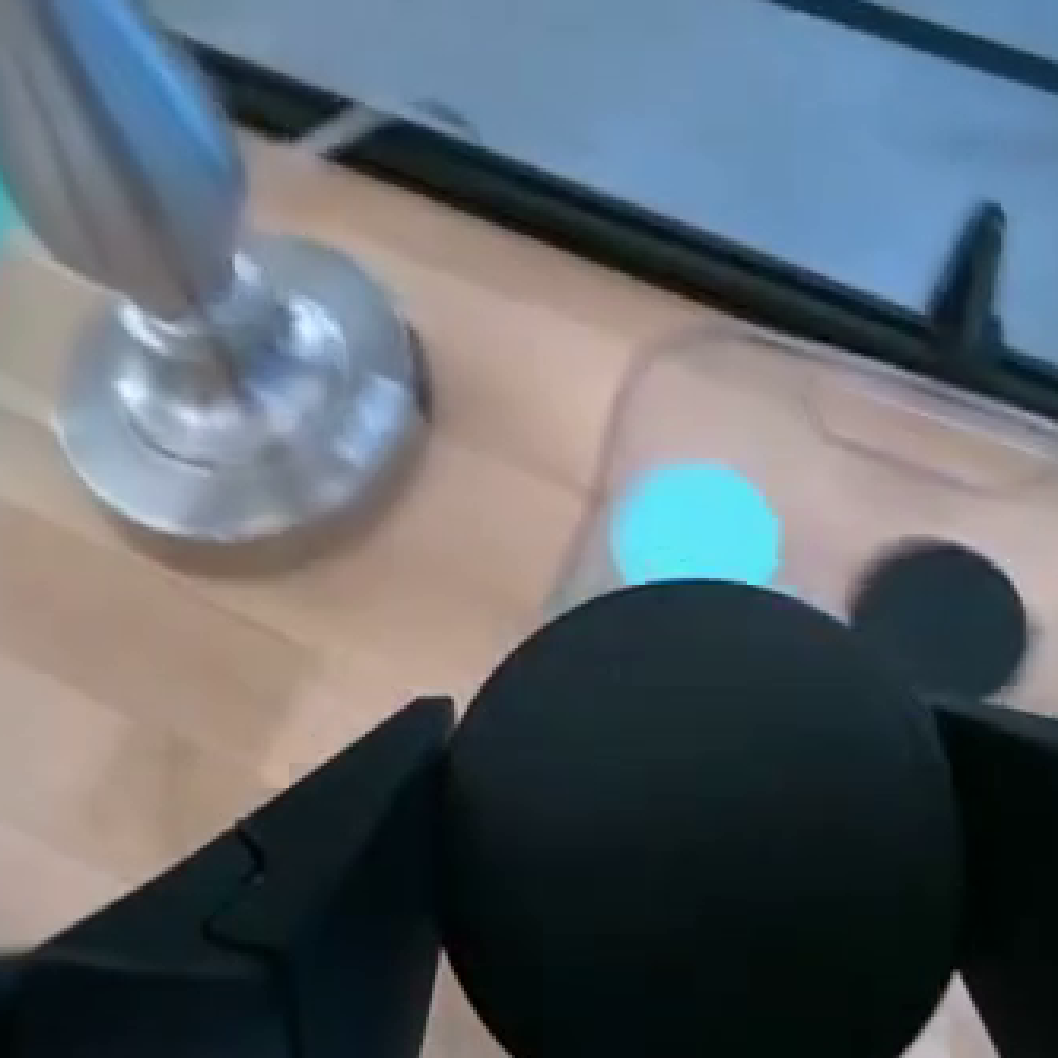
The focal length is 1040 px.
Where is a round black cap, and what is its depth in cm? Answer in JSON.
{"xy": [703, 868], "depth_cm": 8.6}
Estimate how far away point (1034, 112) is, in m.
1.572
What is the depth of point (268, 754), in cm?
34.7
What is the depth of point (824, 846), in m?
0.085
